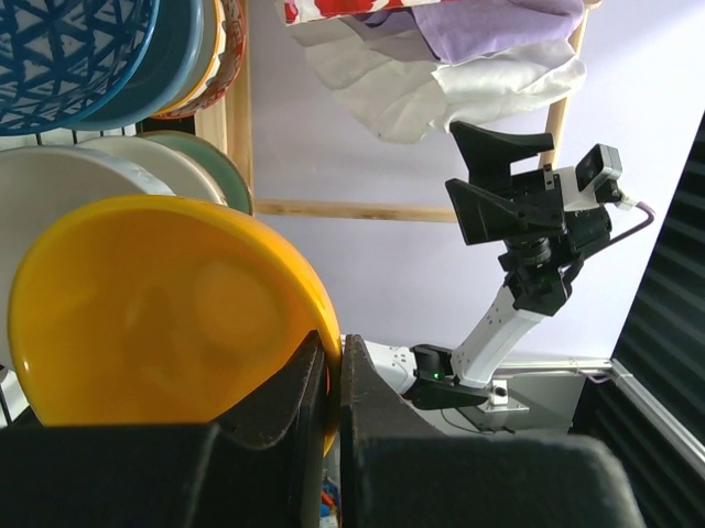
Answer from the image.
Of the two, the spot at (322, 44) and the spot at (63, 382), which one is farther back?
The spot at (322, 44) is deeper.

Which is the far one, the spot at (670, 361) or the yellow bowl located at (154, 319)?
The spot at (670, 361) is further away.

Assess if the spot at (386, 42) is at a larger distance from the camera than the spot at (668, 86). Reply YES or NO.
NO

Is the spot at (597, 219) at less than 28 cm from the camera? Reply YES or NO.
NO

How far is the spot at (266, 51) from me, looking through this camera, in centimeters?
75.1 cm.

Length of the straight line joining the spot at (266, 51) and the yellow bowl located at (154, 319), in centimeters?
It's about 71.0 cm.

